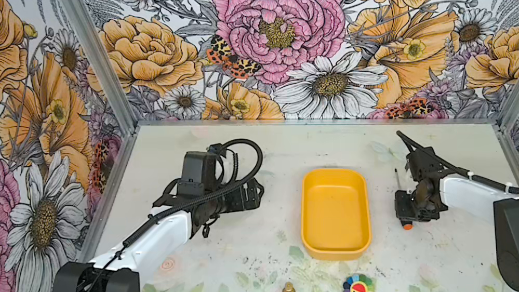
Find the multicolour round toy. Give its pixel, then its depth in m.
(358, 291), 0.885 m
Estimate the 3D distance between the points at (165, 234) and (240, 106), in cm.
71.7
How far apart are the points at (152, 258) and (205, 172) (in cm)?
21.9
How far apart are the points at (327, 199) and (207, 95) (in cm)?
48.9
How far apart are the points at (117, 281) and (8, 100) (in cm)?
53.4
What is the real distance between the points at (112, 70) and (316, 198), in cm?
67.9
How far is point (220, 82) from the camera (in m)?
1.166
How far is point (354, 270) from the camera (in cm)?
93.0
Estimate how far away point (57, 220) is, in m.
0.916
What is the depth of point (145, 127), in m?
1.252
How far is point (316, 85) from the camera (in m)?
1.176
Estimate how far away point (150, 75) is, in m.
1.141
